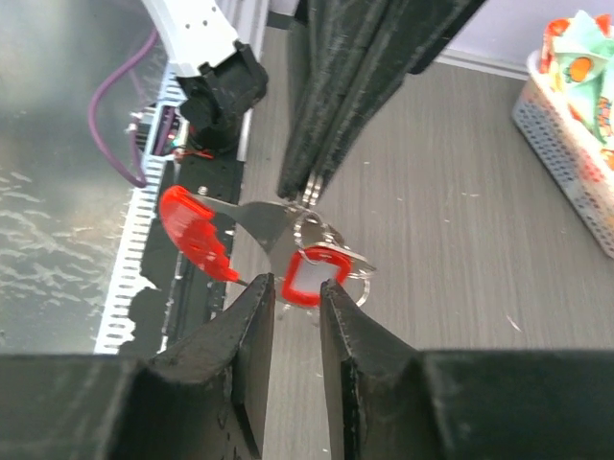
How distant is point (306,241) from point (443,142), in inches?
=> roughly 21.4 in
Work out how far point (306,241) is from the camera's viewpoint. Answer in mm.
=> roughly 148 mm
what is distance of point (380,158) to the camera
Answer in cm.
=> roughly 59.9 cm
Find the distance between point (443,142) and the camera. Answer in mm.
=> roughly 632 mm
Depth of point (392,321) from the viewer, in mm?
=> roughly 511 mm
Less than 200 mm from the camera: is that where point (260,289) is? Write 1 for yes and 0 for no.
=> 1
